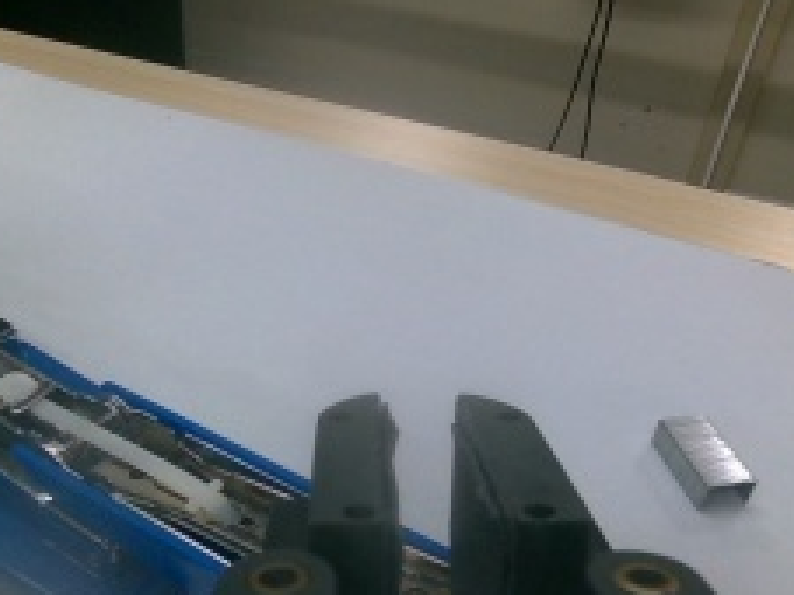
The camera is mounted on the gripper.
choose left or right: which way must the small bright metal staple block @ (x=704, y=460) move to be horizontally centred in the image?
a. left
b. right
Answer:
a
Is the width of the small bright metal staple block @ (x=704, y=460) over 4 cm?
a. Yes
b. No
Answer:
b
